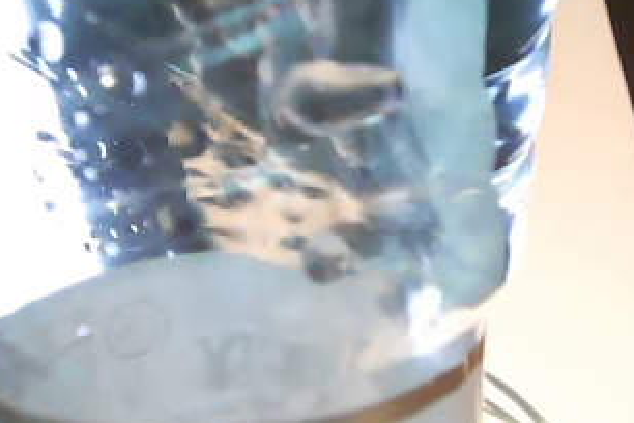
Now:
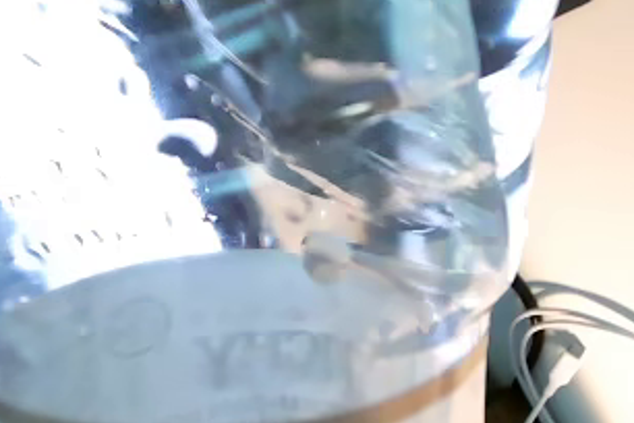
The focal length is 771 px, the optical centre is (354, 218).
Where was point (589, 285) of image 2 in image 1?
[496, 370]
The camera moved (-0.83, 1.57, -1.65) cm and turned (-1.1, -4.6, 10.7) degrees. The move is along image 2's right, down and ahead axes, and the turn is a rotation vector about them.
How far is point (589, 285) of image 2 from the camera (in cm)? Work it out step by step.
Same point in image 1: (496, 370)
Lens distortion: small
Without the rotation = (496, 370) rotated by (1.1, 4.6, -10.7) degrees = (585, 322)
Parallax in y = 322 - 285 = 37 px
Pixels from centre = 322 - 218 = 104 px
Depth = (focal length * move down - pixels from centre * move ahead) / parallax = (771 * 1.57 - 104 * (-1.65)) / 37 = (1210.47 - (-171.6)) / 37 = 1382.07 / 37 = 37.4 cm
